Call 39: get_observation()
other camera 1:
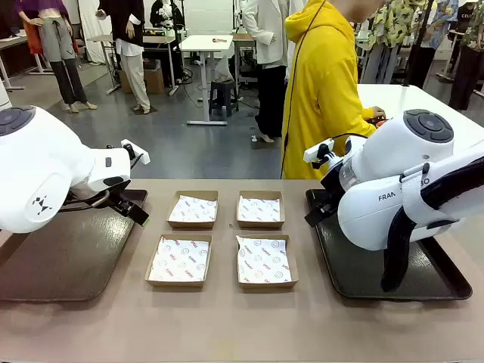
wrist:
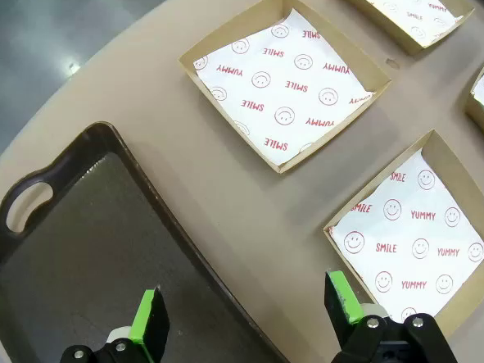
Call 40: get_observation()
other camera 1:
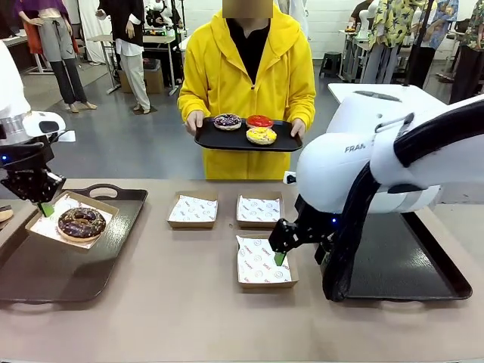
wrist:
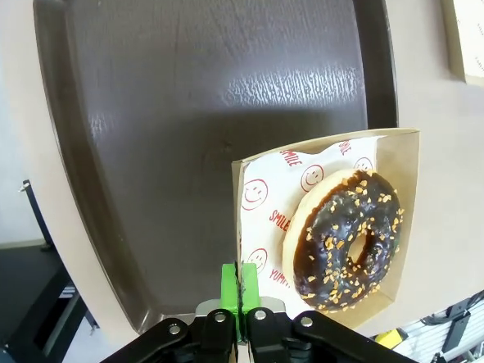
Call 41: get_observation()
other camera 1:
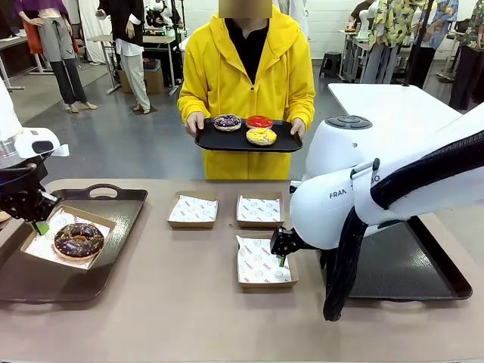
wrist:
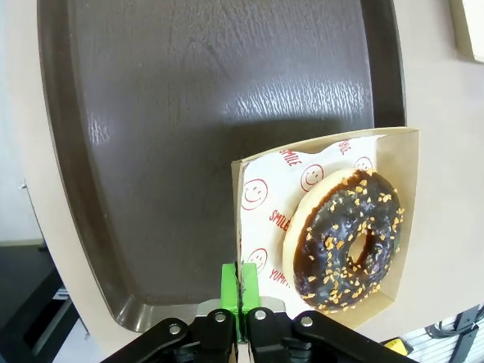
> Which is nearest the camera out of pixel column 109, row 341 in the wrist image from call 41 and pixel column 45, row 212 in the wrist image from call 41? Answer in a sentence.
Between pixel column 109, row 341 in the wrist image from call 41 and pixel column 45, row 212 in the wrist image from call 41, the lens is nearest to pixel column 45, row 212 in the wrist image from call 41.
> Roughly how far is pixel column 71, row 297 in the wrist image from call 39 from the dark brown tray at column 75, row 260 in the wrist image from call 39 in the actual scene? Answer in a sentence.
Measured point to point, pixel column 71, row 297 in the wrist image from call 39 and the dark brown tray at column 75, row 260 in the wrist image from call 39 are 4 centimeters apart.
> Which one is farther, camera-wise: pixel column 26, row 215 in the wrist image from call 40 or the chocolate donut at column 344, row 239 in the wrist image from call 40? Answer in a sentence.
Between pixel column 26, row 215 in the wrist image from call 40 and the chocolate donut at column 344, row 239 in the wrist image from call 40, the one lying at greater depth is pixel column 26, row 215 in the wrist image from call 40.
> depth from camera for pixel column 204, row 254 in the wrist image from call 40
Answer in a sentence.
The range from the camera to pixel column 204, row 254 in the wrist image from call 40 is 28 centimeters.
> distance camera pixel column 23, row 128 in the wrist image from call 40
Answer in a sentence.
The range from the camera to pixel column 23, row 128 in the wrist image from call 40 is 23 centimeters.
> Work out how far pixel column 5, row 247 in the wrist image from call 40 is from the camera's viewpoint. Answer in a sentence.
Looking through the camera, pixel column 5, row 247 in the wrist image from call 40 is about 115 centimeters away.
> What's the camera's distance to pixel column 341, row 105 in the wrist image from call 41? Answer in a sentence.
The camera sees pixel column 341, row 105 in the wrist image from call 41 at a depth of 23 centimeters.
